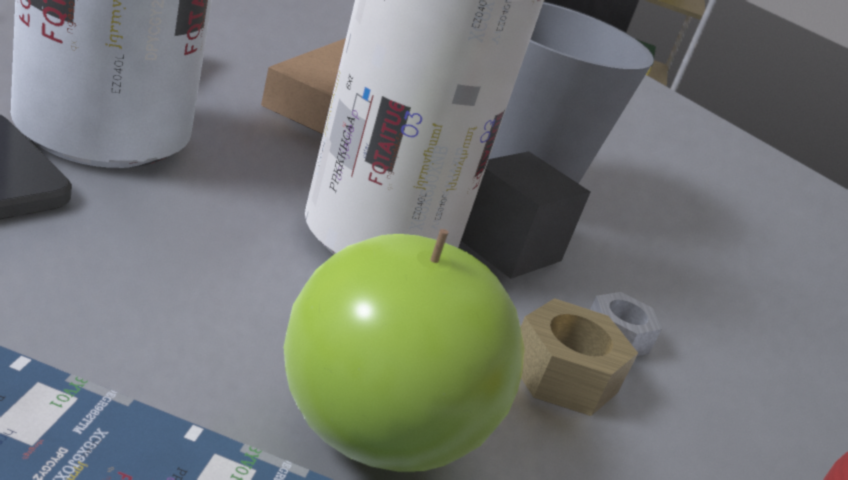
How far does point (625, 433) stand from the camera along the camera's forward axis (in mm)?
322

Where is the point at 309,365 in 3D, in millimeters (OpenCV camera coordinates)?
(-32, 35, 246)

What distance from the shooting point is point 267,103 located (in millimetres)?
469

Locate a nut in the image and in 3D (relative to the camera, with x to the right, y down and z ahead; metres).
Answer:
(569, 368), at (0.052, 0.046, 0.316)

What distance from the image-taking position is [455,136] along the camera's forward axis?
33.1cm

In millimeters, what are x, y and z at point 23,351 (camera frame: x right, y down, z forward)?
(-124, 35, 275)

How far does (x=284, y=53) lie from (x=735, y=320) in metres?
0.31

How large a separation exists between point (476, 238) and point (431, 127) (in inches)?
3.46

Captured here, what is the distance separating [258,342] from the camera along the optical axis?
1.013 ft

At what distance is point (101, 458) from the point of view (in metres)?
0.23

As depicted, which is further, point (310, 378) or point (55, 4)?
point (55, 4)

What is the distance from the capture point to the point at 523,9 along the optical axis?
12.35 inches

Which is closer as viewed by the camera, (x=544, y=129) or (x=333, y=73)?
(x=544, y=129)

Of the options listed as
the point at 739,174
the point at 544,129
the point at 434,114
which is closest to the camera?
the point at 434,114

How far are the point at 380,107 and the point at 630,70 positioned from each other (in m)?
0.14

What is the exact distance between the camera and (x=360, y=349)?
0.24 m

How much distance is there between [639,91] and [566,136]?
28.1 centimetres

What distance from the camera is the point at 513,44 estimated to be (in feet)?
1.05
